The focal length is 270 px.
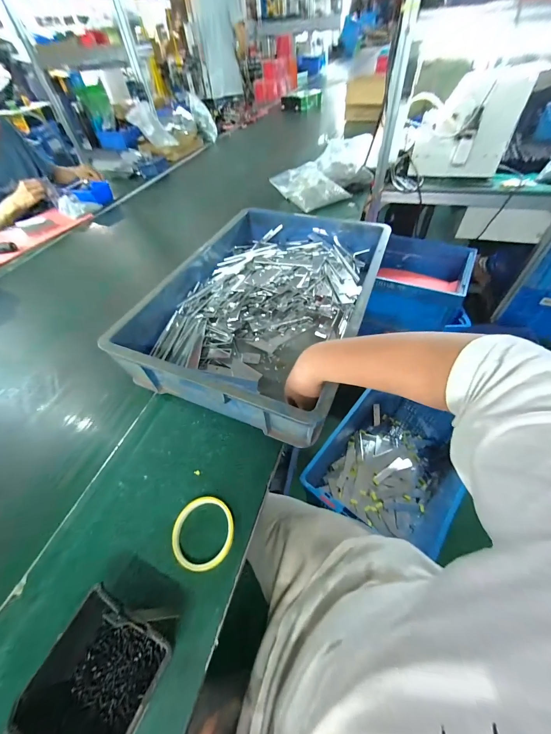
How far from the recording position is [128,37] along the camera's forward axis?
5.046ft

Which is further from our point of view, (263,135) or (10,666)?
(263,135)

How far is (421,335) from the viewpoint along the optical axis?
34.0 cm

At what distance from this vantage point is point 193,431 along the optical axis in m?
0.51

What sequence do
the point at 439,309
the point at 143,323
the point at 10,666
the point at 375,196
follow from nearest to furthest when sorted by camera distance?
the point at 10,666 < the point at 143,323 < the point at 439,309 < the point at 375,196

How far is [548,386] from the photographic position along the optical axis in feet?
0.77

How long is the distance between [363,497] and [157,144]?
215.9 cm

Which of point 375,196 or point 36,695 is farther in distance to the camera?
point 375,196

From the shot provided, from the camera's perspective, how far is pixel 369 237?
71.6cm

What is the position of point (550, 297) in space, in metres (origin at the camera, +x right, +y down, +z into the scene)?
(1.359, -0.345, 1.356)

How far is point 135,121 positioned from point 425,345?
2.19 m

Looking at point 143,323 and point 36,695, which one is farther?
point 143,323

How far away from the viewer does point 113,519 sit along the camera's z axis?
1.402ft

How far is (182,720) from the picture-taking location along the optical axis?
0.986 ft

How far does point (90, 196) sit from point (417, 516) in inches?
76.20

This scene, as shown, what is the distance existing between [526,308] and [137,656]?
1.95m

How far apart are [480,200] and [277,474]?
1.42 metres

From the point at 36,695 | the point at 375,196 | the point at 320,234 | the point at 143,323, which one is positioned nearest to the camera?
the point at 36,695

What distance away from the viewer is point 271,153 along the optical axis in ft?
6.75

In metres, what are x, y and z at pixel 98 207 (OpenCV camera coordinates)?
(-0.761, -0.688, 1.181)

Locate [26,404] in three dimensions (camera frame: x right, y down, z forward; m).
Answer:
(-0.536, 0.082, 0.591)

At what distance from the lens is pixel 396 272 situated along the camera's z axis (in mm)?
1391

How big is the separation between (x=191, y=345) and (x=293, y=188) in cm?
93.1
